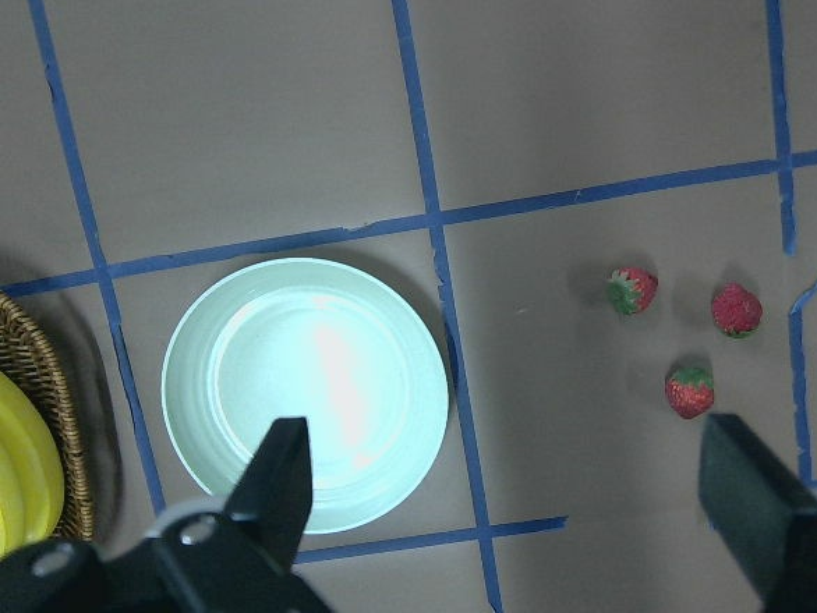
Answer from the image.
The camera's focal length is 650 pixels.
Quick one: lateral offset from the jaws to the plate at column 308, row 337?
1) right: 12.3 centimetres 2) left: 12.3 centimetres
2

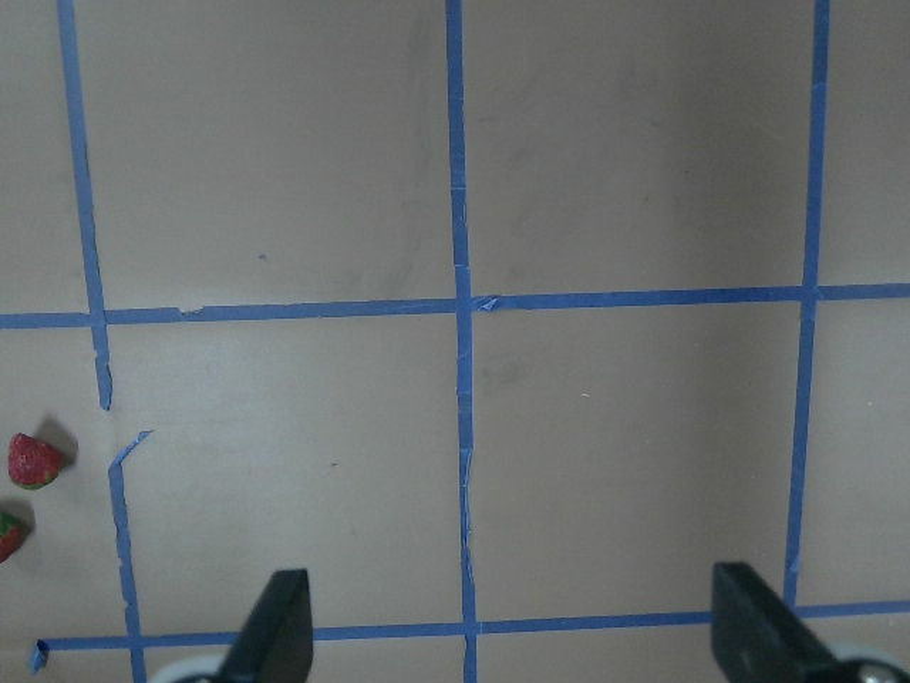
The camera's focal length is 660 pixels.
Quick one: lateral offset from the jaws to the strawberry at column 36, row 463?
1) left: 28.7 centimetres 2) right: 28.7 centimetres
1

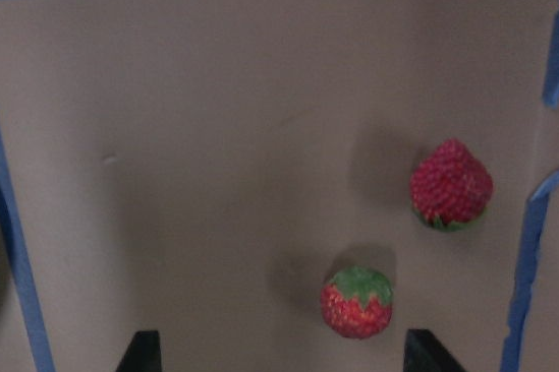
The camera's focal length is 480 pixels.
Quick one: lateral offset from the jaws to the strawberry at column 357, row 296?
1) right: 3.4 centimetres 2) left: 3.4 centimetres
1

